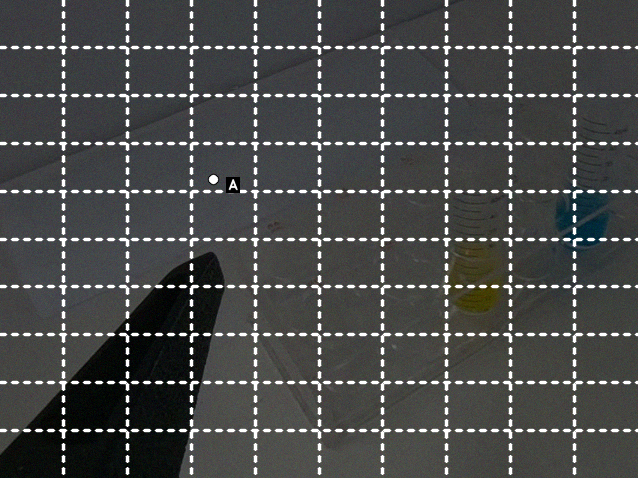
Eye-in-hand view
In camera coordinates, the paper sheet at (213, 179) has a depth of 36.3 cm.
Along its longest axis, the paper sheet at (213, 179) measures 30.8 cm.
